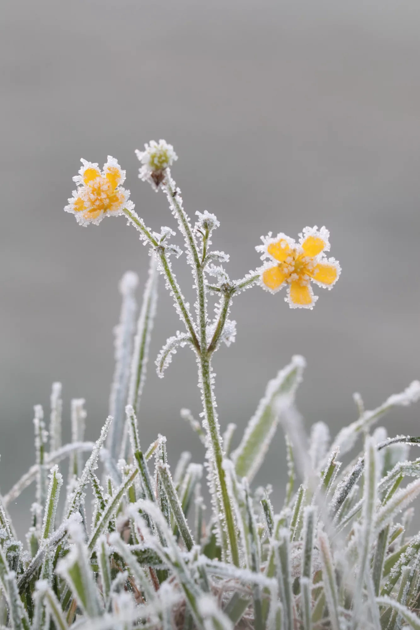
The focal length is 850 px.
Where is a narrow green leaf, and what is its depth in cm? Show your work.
Location: (267, 419)
Endpoints: (239, 476), (298, 356)
Apparent size = sqrt((298 - 239)^2 + (476 - 356)^2) = 134 px
True size: about 3.1 cm
Depth = focal length * true size / apparent size = 850 * 3.1 / 134 = 19.7 cm
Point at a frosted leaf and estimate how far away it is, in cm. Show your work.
Location: (122, 359)
Endpoints: (114, 458), (130, 271)
Apparent size = sqrt((130 - 114)^2 + (458 - 271)^2) = 188 px
True size: about 5.3 cm
Depth = focal length * true size / apparent size = 850 * 5.3 / 188 = 24.0 cm
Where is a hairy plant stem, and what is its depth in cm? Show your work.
Location: (207, 385)
Endpoints: (169, 177), (235, 564)
Apparent size = sqrt((235 - 169)^2 + (564 - 177)^2) = 393 px
True size: about 10.6 cm
Depth = focal length * true size / apparent size = 850 * 10.6 / 393 = 22.9 cm
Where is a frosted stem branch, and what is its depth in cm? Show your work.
Location: (166, 271)
Endpoints: (125, 208), (199, 350)
Apparent size = sqrt((199 - 125)^2 + (350 - 208)^2) = 160 px
True size: about 4.4 cm
Depth = focal length * true size / apparent size = 850 * 4.4 / 160 = 23.4 cm
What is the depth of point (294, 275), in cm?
23.3
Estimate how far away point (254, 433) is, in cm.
19.9
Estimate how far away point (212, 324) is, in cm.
24.1
